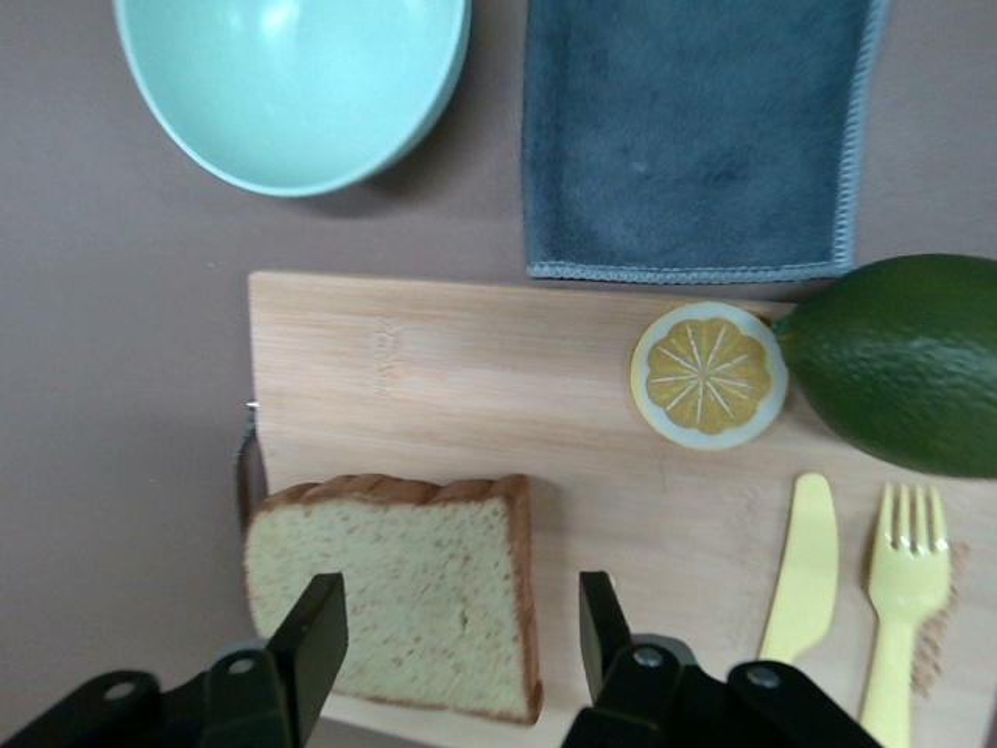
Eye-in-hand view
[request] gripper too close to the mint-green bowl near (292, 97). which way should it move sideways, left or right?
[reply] Right
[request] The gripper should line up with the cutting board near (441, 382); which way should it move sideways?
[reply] Left
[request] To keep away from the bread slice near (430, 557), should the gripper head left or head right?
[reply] Right
